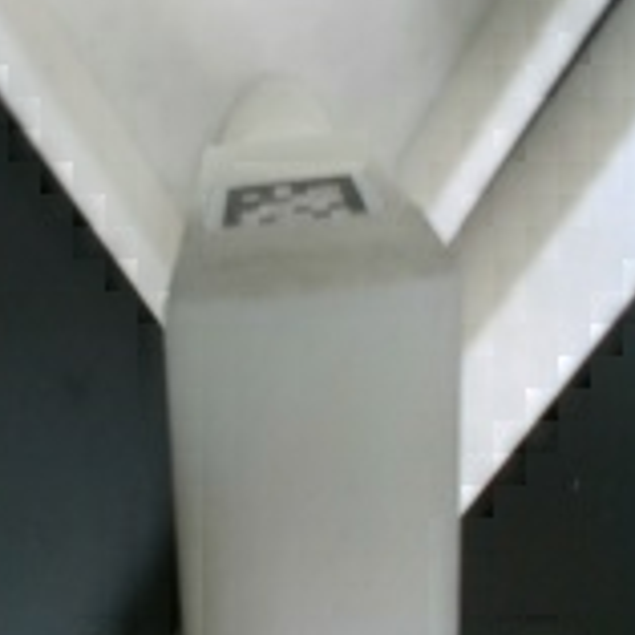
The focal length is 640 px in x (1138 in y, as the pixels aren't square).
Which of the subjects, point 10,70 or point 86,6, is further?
point 86,6

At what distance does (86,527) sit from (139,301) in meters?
0.04

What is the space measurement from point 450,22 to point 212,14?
0.186ft

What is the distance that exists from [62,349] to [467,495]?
0.11m

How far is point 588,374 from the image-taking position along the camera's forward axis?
7.35 inches

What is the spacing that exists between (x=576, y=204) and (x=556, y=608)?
0.09m

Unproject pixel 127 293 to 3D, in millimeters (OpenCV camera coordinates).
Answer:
(-50, -4, 166)

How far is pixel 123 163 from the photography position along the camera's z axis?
14.1 cm

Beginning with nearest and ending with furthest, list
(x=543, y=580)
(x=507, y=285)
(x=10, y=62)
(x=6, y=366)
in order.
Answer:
(x=10, y=62), (x=507, y=285), (x=6, y=366), (x=543, y=580)

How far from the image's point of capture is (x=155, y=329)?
16.9cm

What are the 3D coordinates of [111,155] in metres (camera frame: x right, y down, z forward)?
(-0.045, -0.020, 0.137)

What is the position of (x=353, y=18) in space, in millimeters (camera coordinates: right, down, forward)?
(8, -40, 153)

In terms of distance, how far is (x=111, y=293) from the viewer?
166 mm

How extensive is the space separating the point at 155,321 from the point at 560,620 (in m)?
0.14

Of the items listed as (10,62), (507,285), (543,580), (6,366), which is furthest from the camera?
(543,580)

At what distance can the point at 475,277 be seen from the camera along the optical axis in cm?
14.3

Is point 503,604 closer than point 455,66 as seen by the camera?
No

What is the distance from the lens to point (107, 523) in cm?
18.1

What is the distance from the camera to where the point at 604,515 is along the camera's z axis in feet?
0.65

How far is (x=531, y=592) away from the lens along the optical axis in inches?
7.98

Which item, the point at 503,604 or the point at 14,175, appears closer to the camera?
the point at 14,175

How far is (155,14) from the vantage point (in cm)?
14.8

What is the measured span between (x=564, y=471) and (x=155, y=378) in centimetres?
12.0
